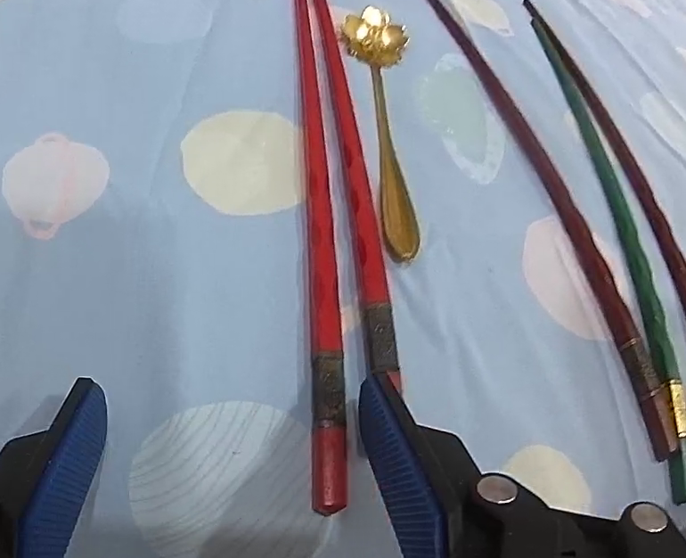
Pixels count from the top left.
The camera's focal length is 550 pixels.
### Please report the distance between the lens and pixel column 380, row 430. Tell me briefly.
It's roughly 11.2 cm from the lens.

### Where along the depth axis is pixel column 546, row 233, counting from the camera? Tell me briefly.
Roughly 18.3 cm from the viewpoint.

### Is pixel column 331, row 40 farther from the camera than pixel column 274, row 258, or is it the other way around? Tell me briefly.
It would be pixel column 331, row 40.

